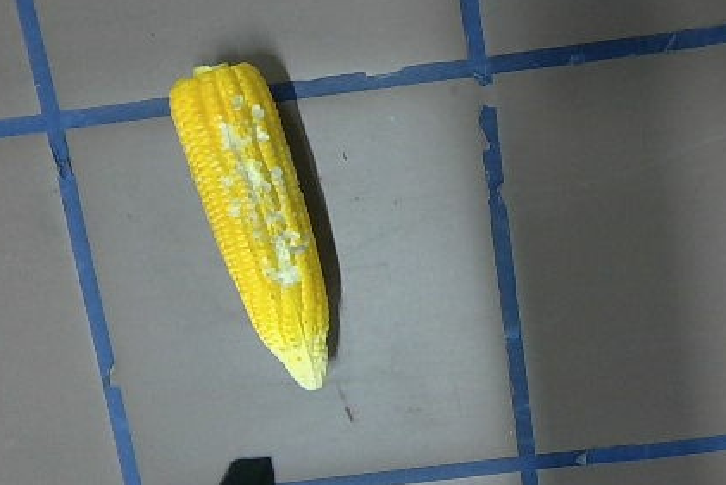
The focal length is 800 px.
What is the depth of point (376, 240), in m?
0.454
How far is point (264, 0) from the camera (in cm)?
42.7
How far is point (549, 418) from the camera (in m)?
0.473
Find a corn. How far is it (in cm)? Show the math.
Pixel: (223, 109)
Endpoints: (209, 67), (315, 387)
Size in the image = √((315 − 209)² + (387 − 67)²) = 337 px
Actual size ≈ 18.1 cm
Depth = focal length × actual size / size in the image = 800 × 18.1 / 337 = 43.0 cm
